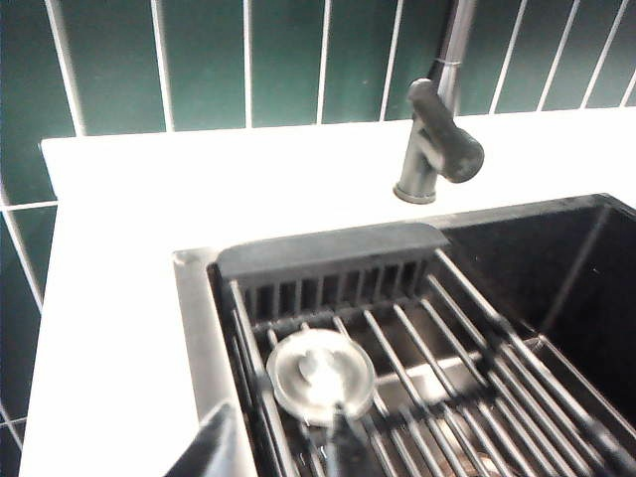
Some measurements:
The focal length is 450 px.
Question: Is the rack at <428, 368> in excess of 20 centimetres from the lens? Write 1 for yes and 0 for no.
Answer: 1

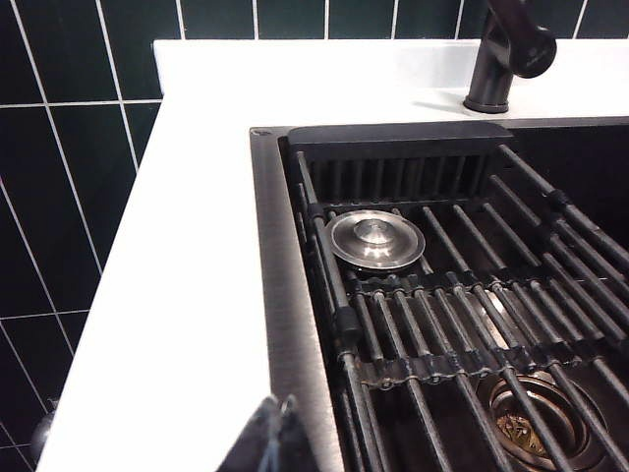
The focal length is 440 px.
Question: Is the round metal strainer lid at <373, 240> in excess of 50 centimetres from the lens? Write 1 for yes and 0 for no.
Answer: 0

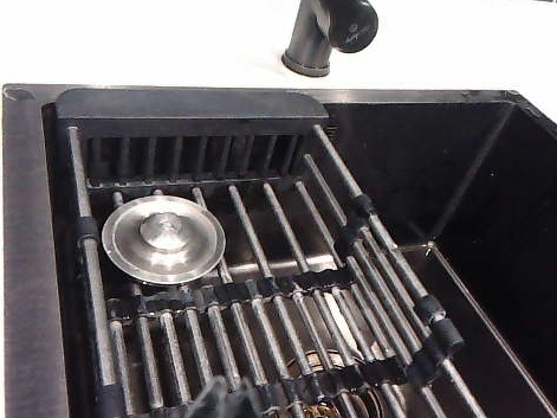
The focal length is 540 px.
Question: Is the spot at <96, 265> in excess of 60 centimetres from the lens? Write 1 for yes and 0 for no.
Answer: 0

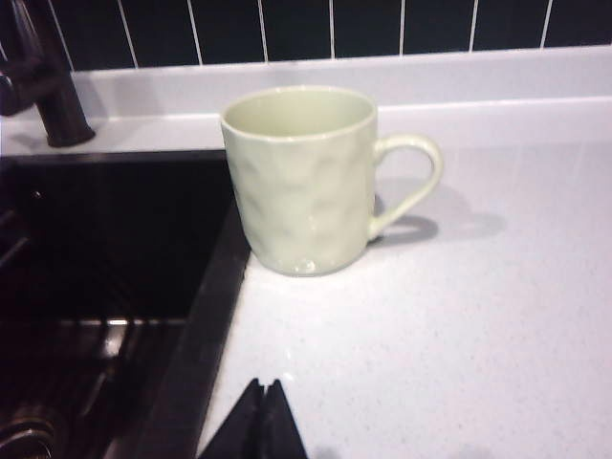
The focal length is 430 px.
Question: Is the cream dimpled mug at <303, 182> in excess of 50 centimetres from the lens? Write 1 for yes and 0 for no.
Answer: 0

